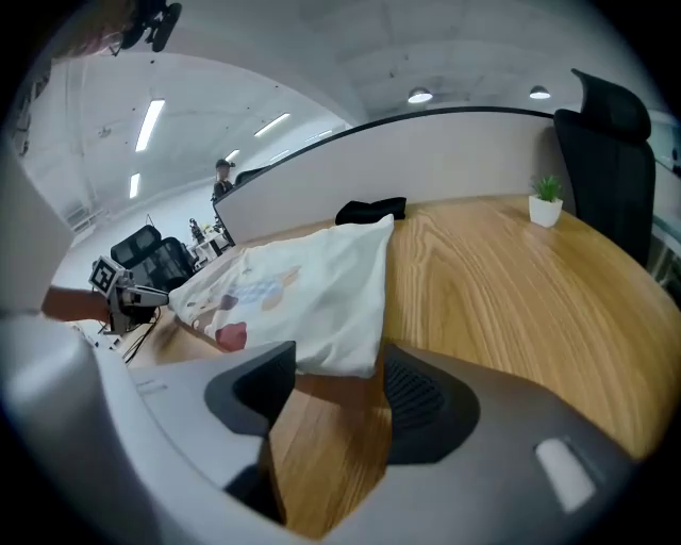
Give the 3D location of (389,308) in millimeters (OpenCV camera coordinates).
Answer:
(49, 41, 155)

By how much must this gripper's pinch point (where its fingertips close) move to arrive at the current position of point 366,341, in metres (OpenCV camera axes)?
(0.026, 0.001, 0.005)

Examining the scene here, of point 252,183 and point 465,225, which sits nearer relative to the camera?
point 465,225

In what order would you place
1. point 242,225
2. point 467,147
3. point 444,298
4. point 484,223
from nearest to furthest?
point 444,298 < point 484,223 < point 467,147 < point 242,225

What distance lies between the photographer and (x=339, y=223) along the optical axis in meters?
0.41

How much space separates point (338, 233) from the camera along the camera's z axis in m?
0.32

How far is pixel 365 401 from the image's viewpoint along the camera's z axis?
8.8 cm

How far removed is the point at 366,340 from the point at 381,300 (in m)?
0.05

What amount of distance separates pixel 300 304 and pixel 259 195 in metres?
0.58

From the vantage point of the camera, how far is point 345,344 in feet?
0.37

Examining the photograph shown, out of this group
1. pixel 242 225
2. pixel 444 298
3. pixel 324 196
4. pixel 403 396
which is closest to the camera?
pixel 403 396

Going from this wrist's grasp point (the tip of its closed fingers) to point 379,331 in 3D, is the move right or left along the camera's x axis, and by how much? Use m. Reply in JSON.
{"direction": "right", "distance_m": 0.035}

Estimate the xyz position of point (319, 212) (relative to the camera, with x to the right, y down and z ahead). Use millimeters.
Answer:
(-73, -190, 541)

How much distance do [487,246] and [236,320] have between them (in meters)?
0.36

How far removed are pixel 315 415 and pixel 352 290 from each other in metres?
0.12

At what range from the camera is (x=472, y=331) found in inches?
4.08

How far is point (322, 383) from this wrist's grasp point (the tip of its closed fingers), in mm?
36

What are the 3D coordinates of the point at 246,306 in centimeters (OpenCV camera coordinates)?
(-13.8, 5.7, 21.4)

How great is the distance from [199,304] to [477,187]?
0.74m

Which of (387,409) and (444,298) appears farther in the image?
(444,298)

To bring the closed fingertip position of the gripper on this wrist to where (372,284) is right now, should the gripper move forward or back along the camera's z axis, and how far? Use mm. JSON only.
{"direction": "forward", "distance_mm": 66}

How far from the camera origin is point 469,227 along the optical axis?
0.24 metres

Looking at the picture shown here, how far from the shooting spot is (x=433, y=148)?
13.02 inches

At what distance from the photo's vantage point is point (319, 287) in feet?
0.62

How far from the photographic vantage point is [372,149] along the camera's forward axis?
380 mm

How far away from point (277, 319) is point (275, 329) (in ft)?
0.05

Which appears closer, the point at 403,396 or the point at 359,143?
the point at 403,396
